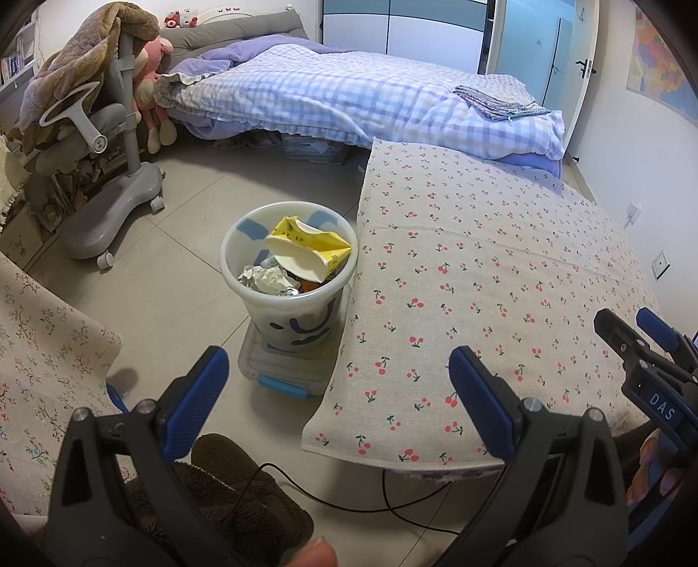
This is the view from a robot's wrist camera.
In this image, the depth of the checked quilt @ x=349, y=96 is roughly 62.8 cm.
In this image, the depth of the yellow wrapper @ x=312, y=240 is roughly 35.1 cm.
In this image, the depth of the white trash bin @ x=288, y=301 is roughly 29.2 cm.
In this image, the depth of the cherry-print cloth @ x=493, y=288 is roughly 29.0 cm.
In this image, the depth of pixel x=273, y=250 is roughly 38.1 cm.
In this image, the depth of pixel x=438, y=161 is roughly 48.6 cm.
